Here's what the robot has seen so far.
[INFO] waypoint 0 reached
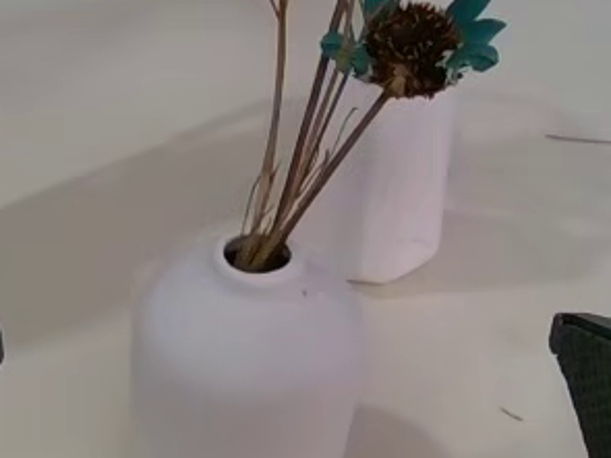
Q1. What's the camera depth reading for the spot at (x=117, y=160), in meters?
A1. 0.438

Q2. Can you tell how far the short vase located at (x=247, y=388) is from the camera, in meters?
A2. 0.219

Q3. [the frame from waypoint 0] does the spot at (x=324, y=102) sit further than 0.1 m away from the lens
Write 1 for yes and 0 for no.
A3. 1

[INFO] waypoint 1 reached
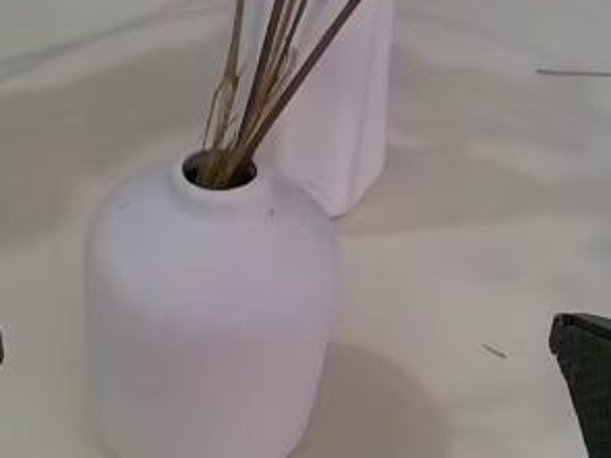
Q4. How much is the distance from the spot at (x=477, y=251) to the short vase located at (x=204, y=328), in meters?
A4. 0.185

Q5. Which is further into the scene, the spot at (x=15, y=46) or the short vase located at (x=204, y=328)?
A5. spot at (x=15, y=46)

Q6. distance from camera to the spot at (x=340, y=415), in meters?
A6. 0.276

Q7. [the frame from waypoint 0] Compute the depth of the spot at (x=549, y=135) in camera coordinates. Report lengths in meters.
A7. 0.519

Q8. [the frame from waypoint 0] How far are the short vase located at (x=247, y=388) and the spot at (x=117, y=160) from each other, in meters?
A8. 0.249

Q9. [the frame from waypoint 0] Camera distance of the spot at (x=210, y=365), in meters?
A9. 0.219

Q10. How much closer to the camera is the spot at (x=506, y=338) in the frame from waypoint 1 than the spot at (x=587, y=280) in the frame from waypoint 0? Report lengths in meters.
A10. 0.089

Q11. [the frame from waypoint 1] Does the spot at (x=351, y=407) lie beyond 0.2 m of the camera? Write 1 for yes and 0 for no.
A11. 1

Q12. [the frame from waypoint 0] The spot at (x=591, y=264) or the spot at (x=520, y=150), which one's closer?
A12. spot at (x=591, y=264)

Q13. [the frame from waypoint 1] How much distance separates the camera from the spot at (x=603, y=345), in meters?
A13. 0.094

